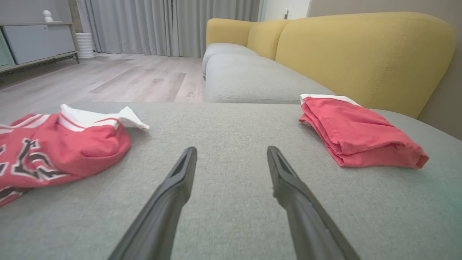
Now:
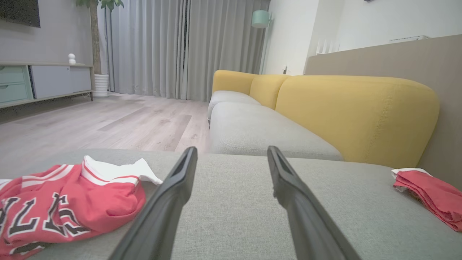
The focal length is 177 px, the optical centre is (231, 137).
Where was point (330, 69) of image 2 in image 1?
[337, 9]
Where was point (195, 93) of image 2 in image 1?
[188, 49]
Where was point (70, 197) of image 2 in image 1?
[42, 141]
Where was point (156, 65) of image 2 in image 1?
[141, 18]
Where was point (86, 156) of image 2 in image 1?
[62, 105]
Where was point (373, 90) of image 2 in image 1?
[384, 26]
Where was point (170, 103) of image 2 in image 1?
[162, 61]
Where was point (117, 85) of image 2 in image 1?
[103, 44]
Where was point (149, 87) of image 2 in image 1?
[138, 44]
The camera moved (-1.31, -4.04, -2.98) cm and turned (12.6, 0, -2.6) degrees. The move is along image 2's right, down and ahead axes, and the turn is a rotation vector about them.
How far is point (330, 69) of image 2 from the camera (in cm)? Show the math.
Match in image 1: (337, 9)
Lens distortion: too large to triangulate
Depth ≈ 147.7 cm
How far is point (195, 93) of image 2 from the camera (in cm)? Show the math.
Match in image 1: (188, 49)
Lens distortion: small
Corrected for the turn = (188, 49) rotated by (-12.6, 0, 2.6) degrees = (194, 92)
Parallax in x = 194 - 195 = -1 px, too small to triangulate
Depth ≈ 371.9 cm
